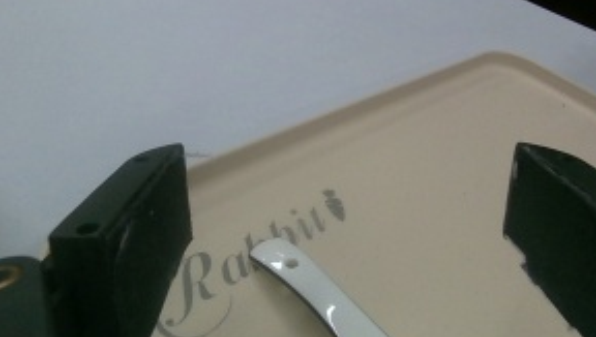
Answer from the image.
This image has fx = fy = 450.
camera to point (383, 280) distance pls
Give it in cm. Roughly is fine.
Roughly 19 cm.

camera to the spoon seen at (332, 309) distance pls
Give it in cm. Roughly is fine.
Roughly 17 cm.

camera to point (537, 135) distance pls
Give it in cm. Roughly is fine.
Roughly 30 cm.

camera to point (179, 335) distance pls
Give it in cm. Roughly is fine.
Roughly 16 cm.

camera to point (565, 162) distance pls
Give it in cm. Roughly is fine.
Roughly 9 cm.

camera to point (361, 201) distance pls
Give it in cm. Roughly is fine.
Roughly 23 cm.

